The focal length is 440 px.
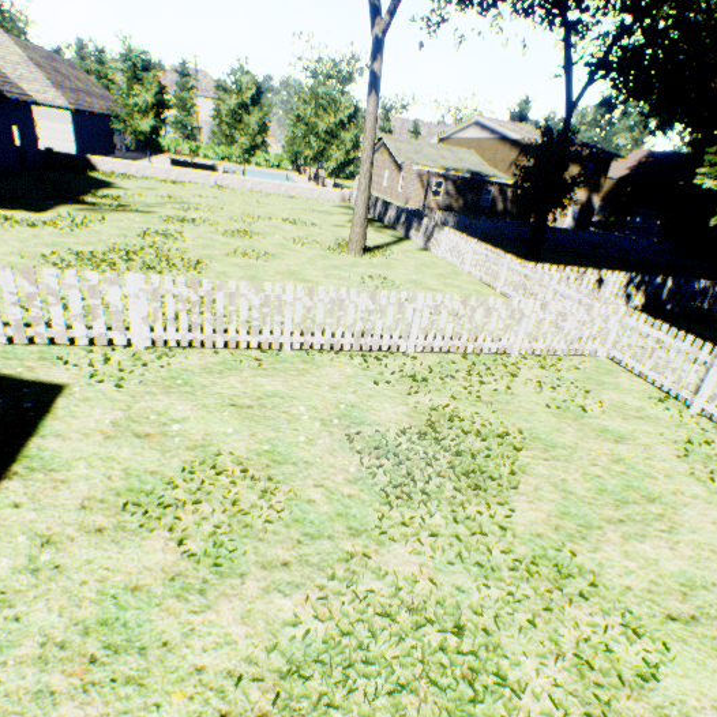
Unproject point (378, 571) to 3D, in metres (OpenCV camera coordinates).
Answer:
(0.19, 2.00, 4.03)

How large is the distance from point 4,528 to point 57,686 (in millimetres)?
1747

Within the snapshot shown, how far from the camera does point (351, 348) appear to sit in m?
8.72

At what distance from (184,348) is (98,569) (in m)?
4.54

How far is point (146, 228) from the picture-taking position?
16363 mm

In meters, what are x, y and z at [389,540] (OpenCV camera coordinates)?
(0.32, 1.88, 4.44)

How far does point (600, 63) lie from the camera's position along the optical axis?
20.1 meters

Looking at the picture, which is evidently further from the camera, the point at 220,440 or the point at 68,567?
the point at 220,440

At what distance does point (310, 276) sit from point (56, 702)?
37.9 feet

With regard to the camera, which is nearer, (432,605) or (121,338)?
(432,605)

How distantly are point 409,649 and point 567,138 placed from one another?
2249 cm

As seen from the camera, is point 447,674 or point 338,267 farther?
point 338,267

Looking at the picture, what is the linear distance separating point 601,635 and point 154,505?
4.43 m

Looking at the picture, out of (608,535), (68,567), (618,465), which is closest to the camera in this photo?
(68,567)

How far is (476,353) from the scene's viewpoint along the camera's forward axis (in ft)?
30.5

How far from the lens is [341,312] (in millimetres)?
8180

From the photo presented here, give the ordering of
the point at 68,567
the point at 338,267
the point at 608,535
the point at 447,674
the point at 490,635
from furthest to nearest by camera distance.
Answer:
1. the point at 338,267
2. the point at 608,535
3. the point at 68,567
4. the point at 490,635
5. the point at 447,674

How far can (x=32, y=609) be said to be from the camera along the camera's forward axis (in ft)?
11.3

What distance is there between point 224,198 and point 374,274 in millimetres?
16372

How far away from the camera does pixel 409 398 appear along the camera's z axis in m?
7.23

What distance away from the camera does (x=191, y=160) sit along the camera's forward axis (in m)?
50.9

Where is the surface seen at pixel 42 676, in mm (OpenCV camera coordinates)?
(-2151, 2178, 3050)

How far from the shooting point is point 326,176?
213 feet
